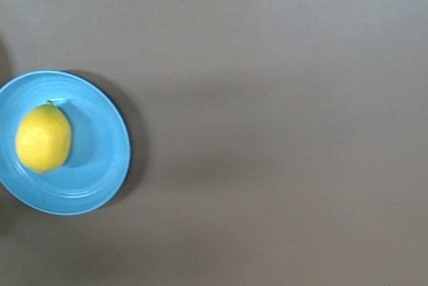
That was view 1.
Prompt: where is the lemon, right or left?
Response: Left.

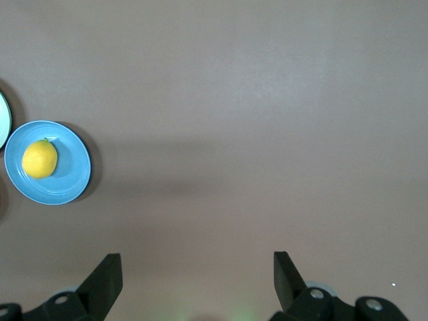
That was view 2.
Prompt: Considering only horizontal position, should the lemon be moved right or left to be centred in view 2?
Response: Right.

